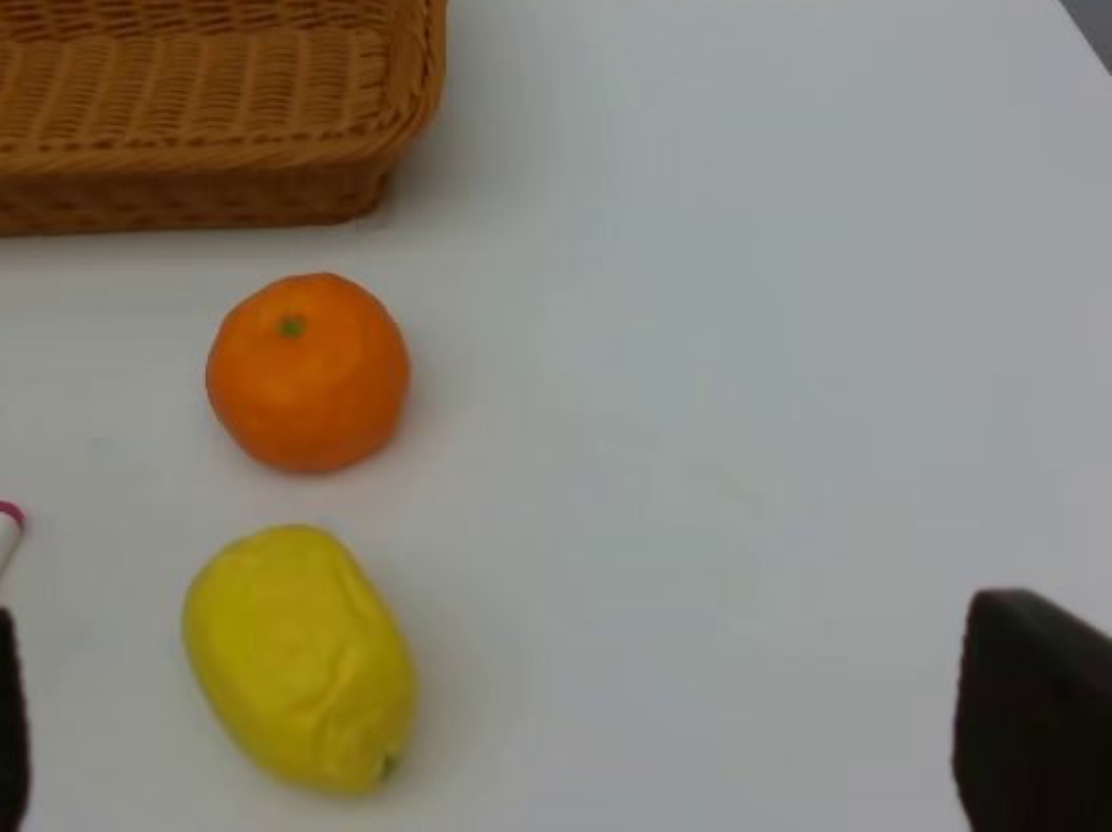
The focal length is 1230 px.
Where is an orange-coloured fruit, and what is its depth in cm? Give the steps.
Position in the image: (311, 358)
Edge pixels: (221, 418), (398, 330)
Size in the image = sqrt((398 - 221)^2 + (418 - 330)^2) = 198 px
True size: about 6.9 cm
Depth = focal length * true size / size in the image = 1230 * 6.9 / 198 = 42.9 cm
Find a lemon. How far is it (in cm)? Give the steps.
Position in the image: (297, 648)
Edge pixels: (234, 542), (373, 787)
Size in the image = sqrt((373 - 234)^2 + (787 - 542)^2) = 282 px
True size: about 8.2 cm
Depth = focal length * true size / size in the image = 1230 * 8.2 / 282 = 35.8 cm
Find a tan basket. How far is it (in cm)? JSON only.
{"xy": [218, 62], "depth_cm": 63.1}
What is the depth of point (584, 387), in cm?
47.1
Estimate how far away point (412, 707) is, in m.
0.37
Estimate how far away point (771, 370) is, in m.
0.47
